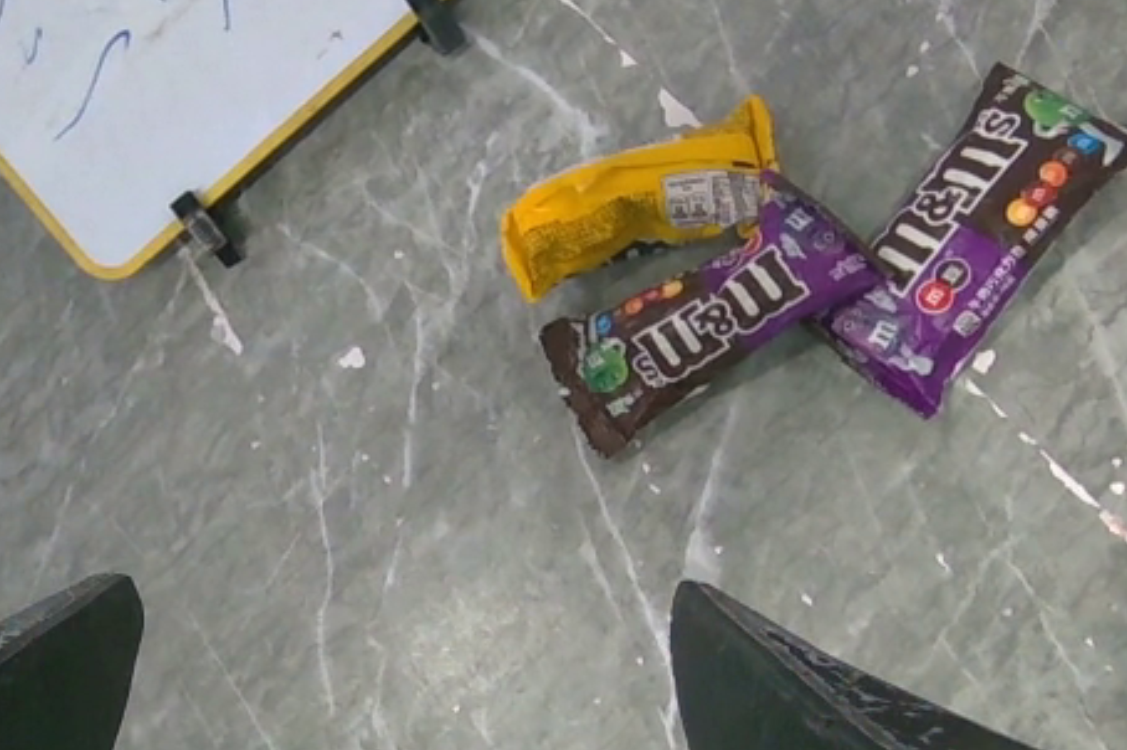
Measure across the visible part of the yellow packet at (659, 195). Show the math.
Real span: about 11.0 cm
Edges: (507, 258), (774, 149)
Apparent span = sqrt((774 - 507)^2 + (258 - 149)^2) = 288 px
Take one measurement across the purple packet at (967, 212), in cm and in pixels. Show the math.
Real span: about 4.8 cm
Edges: (925, 177), (1032, 266)
Apparent span = sqrt((1032 - 925)^2 + (266 - 177)^2) = 139 px
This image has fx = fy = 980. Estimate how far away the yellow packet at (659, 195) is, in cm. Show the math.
Distance = focal length * real span / apparent span = 980 * 11.0 / 288 = 37.4 cm
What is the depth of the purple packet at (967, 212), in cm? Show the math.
Distance = focal length * real span / apparent span = 980 * 4.8 / 139 = 33.8 cm
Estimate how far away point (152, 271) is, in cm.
51.8
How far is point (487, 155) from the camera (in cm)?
44.8
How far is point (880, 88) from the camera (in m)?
0.380
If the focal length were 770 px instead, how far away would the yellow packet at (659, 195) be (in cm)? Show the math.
Distance = focal length * real span / apparent span = 770 * 11.0 / 288 = 29.4 cm
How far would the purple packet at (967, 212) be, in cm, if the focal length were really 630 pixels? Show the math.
Distance = focal length * real span / apparent span = 630 * 4.8 / 139 = 21.8 cm
